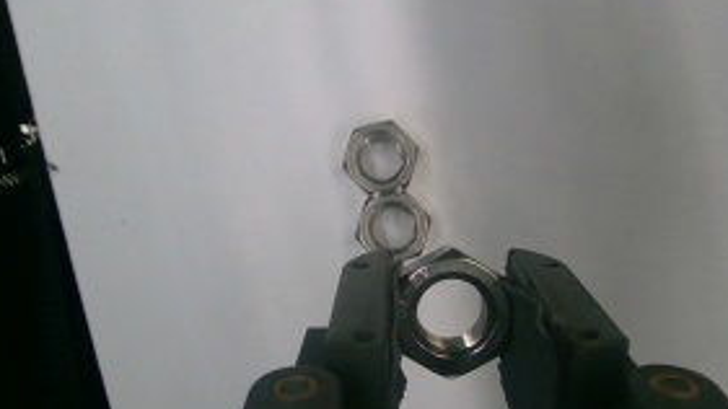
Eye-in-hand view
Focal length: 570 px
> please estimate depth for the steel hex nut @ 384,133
6.6 in.
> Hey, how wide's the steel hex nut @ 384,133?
0.8 in.
